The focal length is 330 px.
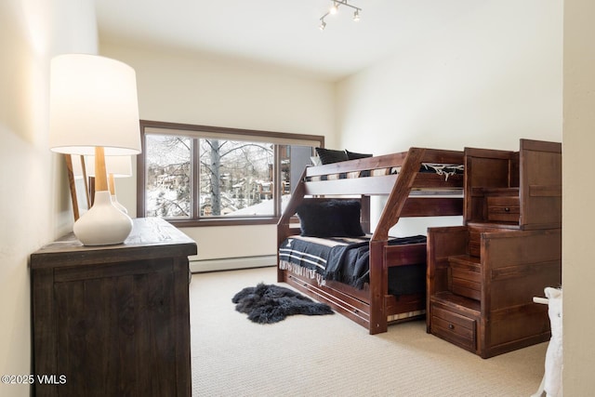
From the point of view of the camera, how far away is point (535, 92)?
278cm

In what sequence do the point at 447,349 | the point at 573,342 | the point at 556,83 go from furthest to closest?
the point at 556,83
the point at 447,349
the point at 573,342

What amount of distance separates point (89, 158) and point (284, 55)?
10.0 ft

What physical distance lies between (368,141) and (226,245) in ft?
7.99

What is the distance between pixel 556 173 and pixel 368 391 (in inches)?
75.7

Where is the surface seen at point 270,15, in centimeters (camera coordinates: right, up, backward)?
(-27, 183, -332)

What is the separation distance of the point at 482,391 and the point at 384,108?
11.4 feet

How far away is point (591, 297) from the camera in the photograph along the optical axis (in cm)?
72

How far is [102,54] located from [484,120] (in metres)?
4.25

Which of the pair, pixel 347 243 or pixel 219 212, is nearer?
pixel 347 243

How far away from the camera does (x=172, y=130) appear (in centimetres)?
419

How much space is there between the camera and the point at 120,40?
3836mm

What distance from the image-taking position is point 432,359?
6.72 ft

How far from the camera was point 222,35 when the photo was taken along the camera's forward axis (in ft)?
12.2

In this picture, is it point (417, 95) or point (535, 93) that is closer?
point (535, 93)

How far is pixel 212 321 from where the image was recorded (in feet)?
8.83

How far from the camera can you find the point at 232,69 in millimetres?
4531

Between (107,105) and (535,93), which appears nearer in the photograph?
(107,105)

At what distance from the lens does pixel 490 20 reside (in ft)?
10.2

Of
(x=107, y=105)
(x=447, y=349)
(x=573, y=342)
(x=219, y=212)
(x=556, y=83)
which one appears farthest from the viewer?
(x=219, y=212)

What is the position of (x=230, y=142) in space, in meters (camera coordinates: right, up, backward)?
(-0.95, 0.79, -4.70)

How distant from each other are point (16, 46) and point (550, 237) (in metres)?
2.92

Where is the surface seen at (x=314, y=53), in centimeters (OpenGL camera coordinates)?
(22, 182, -419)
